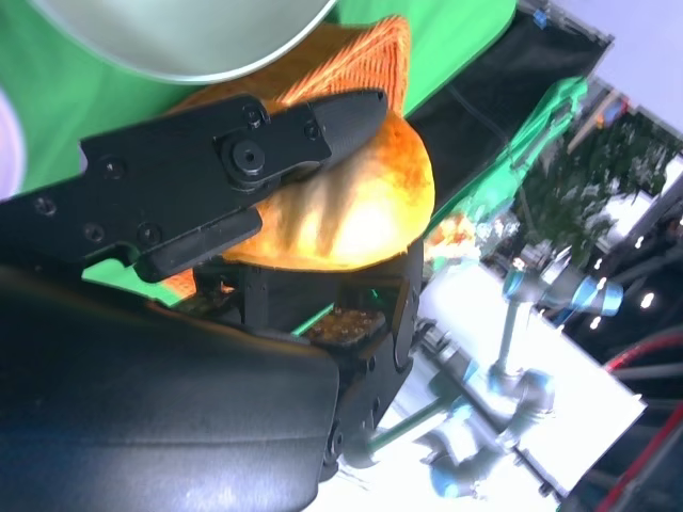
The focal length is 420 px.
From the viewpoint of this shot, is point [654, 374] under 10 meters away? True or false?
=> true
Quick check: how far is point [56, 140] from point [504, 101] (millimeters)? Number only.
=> 942
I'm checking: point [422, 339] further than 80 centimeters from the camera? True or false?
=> true
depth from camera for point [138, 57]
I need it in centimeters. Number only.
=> 20.0
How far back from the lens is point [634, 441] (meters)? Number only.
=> 3.997
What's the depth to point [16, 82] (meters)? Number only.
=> 0.235
